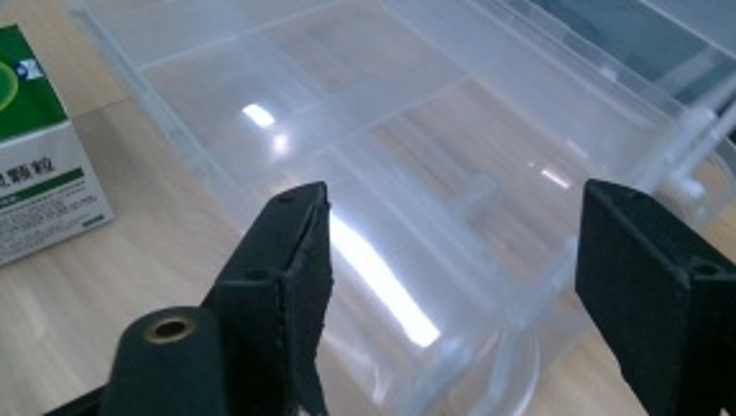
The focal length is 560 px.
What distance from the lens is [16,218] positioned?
0.285 m

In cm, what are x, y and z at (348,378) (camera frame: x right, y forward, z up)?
(-0.9, 27.7, -8.4)

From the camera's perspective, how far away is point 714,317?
0.067m

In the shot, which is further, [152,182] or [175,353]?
[152,182]

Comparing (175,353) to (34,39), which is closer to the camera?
(175,353)

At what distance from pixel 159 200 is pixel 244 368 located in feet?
0.917

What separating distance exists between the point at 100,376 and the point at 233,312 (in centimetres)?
23.4

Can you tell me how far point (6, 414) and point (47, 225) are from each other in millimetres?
91

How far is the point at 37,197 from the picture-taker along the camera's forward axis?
283 mm

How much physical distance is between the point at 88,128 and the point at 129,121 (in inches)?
0.95

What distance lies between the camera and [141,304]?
0.293m

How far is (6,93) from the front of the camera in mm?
271

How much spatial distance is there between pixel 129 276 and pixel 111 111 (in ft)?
0.425

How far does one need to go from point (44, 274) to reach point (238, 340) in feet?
0.891

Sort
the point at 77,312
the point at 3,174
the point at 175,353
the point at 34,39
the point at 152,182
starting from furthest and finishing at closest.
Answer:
the point at 34,39 → the point at 152,182 → the point at 77,312 → the point at 3,174 → the point at 175,353

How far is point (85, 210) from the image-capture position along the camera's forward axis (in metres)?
0.306

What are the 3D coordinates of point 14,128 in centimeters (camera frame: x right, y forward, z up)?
(-15.8, 25.8, 3.6)

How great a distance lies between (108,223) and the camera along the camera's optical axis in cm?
32.2

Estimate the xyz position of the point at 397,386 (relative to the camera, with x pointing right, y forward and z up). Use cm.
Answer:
(1.5, 26.7, -8.5)

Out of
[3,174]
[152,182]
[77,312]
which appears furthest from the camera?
[152,182]

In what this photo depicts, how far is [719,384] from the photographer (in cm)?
7.0

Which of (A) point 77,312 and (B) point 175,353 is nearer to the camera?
(B) point 175,353

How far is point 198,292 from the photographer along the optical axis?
0.299 meters
